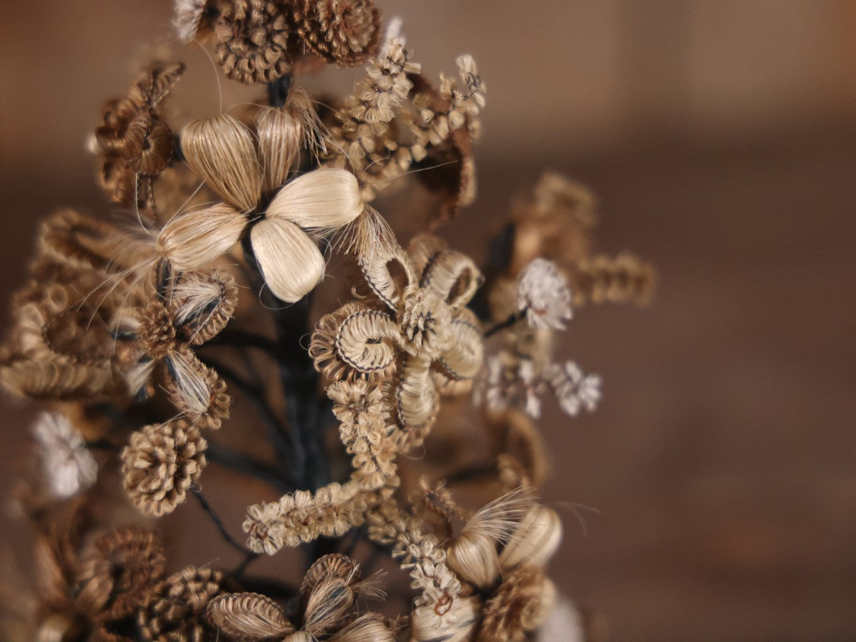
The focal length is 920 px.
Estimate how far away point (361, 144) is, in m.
0.169
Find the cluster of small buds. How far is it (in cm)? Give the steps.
Position in the image: (536, 386)
Edge pixels: (479, 383), (600, 390)
Size in the image = √((600 − 479)² + (390 − 383)²) = 121 px
Actual size ≈ 2.7 cm
Depth = focal length × actual size / size in the image = 920 × 2.7 / 121 = 20.5 cm
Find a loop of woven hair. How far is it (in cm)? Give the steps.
Position in the image: (136, 138)
Edge pixels: (121, 203), (155, 66)
Size in the image = √((155 − 121)² + (203 − 66)²) = 141 px
Actual size ≈ 2.6 cm
Depth = focal length × actual size / size in the image = 920 × 2.6 / 141 = 17.0 cm
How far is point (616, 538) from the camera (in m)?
0.253
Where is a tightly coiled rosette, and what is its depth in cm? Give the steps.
Position in the image: (407, 330)
Edge pixels: (393, 419), (442, 246)
Size in the image = √((442 − 393)² + (419 − 246)²) = 180 px
Actual size ≈ 3.3 cm
Depth = focal length × actual size / size in the image = 920 × 3.3 / 180 = 16.9 cm
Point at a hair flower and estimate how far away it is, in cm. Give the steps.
Position in the image: (262, 197)
Edge pixels: (236, 119), (291, 302)
Size in the image = √((291 − 236)² + (302 − 119)²) = 191 px
Actual size ≈ 3.3 cm
Depth = focal length × actual size / size in the image = 920 × 3.3 / 191 = 15.9 cm
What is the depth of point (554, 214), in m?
0.244
